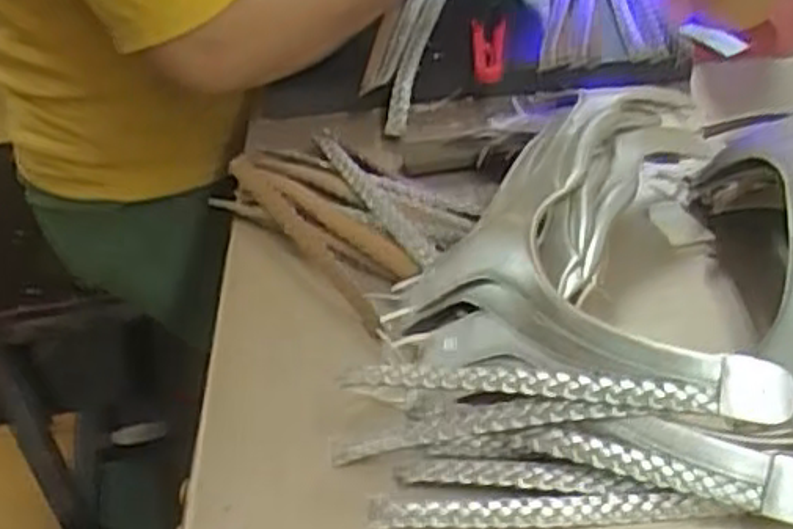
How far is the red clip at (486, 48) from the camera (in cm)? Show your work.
Endpoints: (480, 20), (480, 84)
Actual size ≈ 4.5 cm
Size in the image = 84 - 20 = 64 px
Focal length ≈ 940 px
Depth = focal length * actual size / size in the image = 940 * 4.5 / 64 = 66.1 cm
